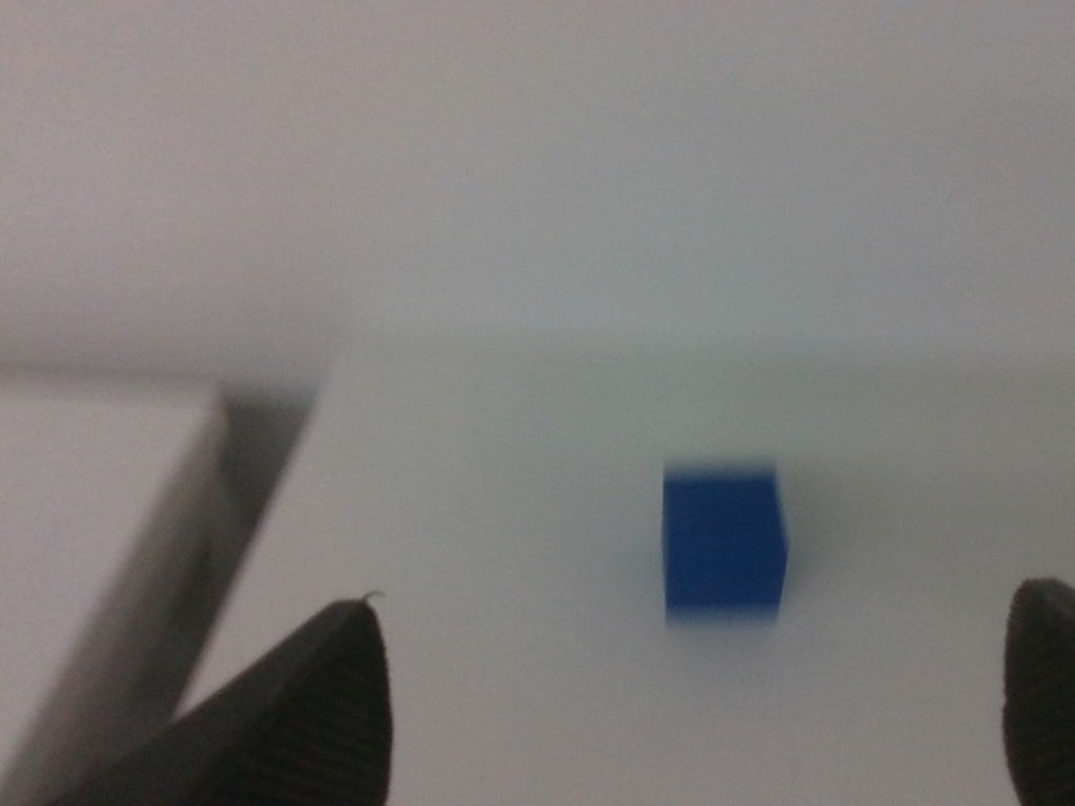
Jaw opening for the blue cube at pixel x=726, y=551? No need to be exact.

Approx. 5 cm

